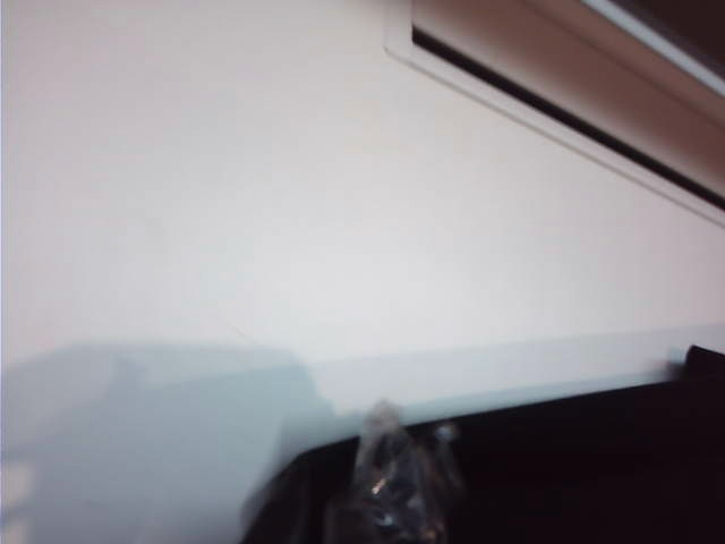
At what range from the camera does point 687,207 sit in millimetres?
332

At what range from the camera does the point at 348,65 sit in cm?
23.6

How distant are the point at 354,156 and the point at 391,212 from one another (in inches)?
1.12

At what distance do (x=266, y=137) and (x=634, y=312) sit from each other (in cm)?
19.9

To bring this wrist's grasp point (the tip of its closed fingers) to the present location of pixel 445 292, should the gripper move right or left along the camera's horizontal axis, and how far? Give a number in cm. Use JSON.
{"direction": "right", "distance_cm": 3.9}

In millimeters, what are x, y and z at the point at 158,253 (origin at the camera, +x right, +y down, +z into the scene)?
(-67, -6, 161)

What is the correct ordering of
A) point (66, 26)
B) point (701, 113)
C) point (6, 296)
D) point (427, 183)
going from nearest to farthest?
point (6, 296)
point (66, 26)
point (427, 183)
point (701, 113)

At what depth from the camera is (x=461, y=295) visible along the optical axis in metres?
0.212

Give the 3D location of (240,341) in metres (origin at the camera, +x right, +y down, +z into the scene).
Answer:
(-0.041, 0.021, 0.162)

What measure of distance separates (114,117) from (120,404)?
9.5cm

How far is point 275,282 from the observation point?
17.6 centimetres

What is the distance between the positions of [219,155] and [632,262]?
22.0 cm

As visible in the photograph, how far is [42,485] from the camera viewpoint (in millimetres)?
125

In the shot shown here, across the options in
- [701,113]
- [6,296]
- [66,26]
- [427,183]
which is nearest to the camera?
[6,296]

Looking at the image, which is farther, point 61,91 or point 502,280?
point 502,280

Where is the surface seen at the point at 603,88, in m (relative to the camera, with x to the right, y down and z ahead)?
(0.153, -0.122, 0.342)

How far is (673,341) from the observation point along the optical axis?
0.267 m

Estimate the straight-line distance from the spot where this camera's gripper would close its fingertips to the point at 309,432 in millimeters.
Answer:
67

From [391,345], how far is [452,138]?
0.116 m

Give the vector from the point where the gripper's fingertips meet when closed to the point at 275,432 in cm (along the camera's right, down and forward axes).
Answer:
(-2.0, 1.0, 6.1)

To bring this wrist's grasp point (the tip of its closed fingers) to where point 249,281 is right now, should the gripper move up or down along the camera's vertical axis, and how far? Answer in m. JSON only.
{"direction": "up", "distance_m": 0.035}

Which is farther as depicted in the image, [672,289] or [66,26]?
[672,289]

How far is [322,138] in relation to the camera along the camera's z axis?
0.211 meters

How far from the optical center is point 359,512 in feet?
0.444

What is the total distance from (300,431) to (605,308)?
16.8 centimetres

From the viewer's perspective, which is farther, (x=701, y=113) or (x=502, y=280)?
(x=701, y=113)

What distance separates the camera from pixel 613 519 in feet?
0.523
